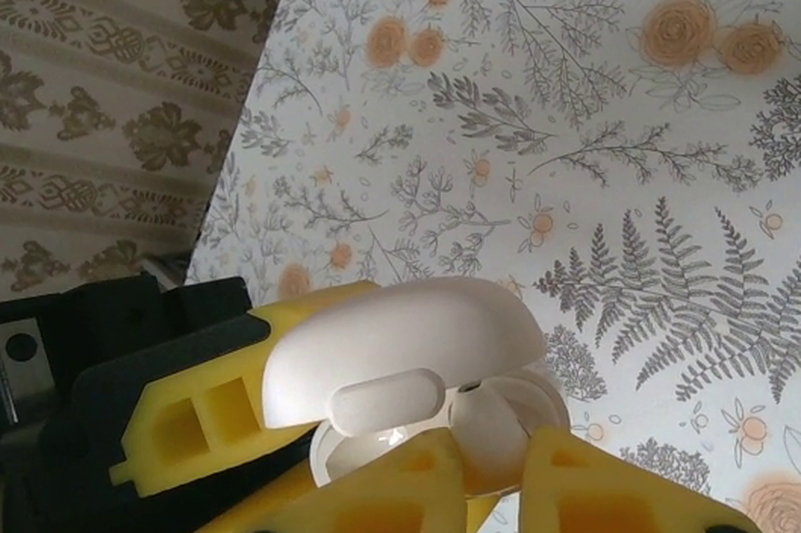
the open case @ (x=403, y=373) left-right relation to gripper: Left.
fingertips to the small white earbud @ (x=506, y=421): 1.1 cm.
